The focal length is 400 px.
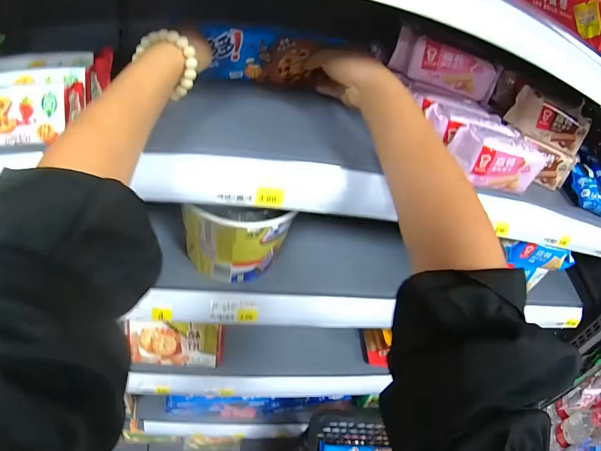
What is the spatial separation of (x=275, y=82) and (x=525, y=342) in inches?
16.00

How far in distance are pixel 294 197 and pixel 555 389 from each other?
265mm

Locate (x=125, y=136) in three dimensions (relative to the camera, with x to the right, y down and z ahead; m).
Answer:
(-0.113, -0.062, 0.242)

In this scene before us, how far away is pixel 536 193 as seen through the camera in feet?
1.559

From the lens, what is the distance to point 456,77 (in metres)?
0.452

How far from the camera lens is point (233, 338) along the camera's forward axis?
0.652 metres

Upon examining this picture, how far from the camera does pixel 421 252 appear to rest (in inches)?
11.39

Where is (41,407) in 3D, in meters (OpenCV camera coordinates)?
(-0.108, 0.076, 0.128)

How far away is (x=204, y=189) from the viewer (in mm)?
338

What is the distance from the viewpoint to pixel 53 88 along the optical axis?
0.277m

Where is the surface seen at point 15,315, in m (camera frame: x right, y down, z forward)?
(-0.125, 0.037, 0.140)

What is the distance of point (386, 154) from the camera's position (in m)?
0.329

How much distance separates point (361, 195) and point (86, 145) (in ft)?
0.833

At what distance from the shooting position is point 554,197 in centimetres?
48.8

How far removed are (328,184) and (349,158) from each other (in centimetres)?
3.7

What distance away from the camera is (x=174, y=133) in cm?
35.4

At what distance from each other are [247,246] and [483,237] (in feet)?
0.863
